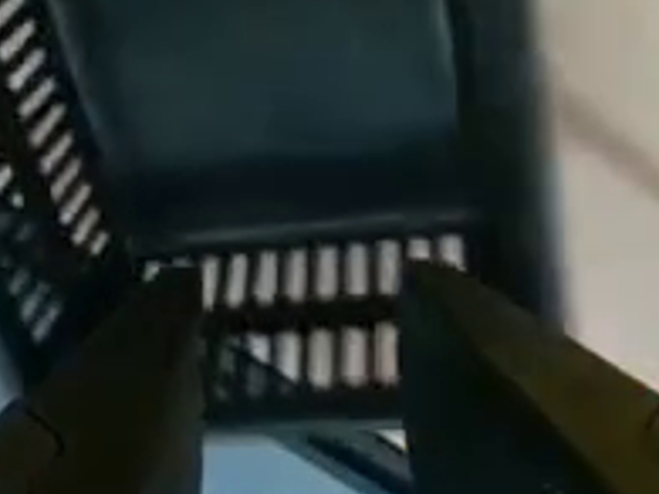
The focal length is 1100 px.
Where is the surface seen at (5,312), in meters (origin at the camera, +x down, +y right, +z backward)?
(0.014, -0.071, -0.233)

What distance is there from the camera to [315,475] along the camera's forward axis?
0.333 m

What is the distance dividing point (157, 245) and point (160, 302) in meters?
0.188

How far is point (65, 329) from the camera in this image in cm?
25.5

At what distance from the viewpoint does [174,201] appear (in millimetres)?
269

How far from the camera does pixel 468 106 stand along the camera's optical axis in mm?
244

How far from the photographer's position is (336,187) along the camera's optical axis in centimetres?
26.2

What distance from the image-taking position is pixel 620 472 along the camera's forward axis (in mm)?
68

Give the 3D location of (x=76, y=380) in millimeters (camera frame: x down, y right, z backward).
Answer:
(9, -18, -75)

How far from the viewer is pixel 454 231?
267mm

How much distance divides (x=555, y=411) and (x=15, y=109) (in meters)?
0.181

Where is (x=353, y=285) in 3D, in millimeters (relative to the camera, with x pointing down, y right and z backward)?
(9, 5, -276)

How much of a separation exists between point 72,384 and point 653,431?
0.038 meters

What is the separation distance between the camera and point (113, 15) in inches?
9.30

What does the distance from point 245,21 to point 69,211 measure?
0.064m

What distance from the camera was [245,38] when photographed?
0.779 ft

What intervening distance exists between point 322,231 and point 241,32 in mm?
58
